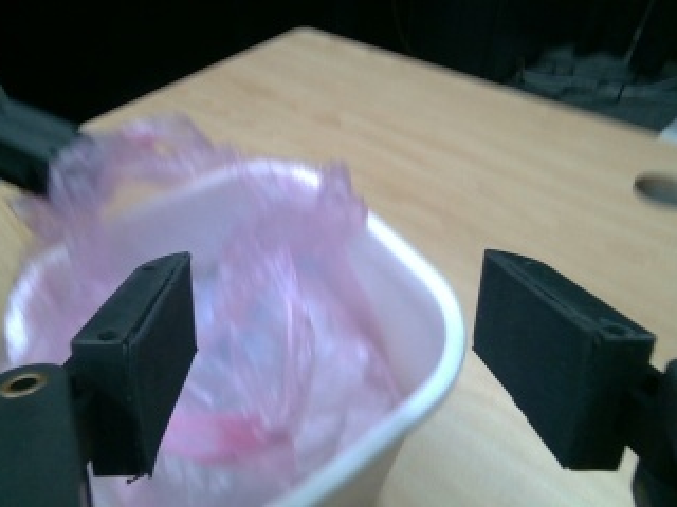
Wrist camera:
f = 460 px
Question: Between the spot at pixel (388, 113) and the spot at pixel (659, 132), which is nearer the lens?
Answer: spot at pixel (388, 113)

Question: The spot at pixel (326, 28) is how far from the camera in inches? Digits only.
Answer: 59.4

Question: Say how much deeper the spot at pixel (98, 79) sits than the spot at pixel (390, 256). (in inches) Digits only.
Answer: 32.6

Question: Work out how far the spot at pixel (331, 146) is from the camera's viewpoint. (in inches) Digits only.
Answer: 19.4

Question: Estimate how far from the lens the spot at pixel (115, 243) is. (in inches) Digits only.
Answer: 6.9

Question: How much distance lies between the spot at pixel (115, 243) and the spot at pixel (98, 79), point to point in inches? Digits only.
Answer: 41.3

